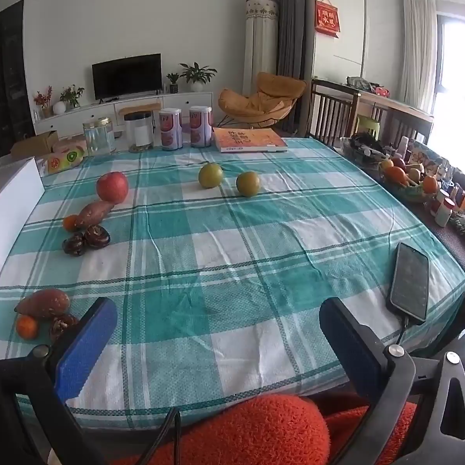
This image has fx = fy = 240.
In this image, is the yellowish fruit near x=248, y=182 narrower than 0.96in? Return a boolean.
false

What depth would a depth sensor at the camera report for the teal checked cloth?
around 12.1in

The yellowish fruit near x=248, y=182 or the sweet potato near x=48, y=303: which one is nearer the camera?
the sweet potato

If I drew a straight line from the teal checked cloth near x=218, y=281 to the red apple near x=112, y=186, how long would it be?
around 10.7in

